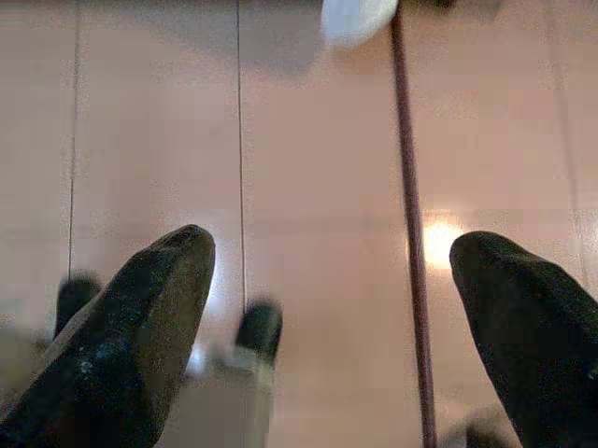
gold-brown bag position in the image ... no gold-brown bag in view
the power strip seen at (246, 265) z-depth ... not in the image
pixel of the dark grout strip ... (410, 233)
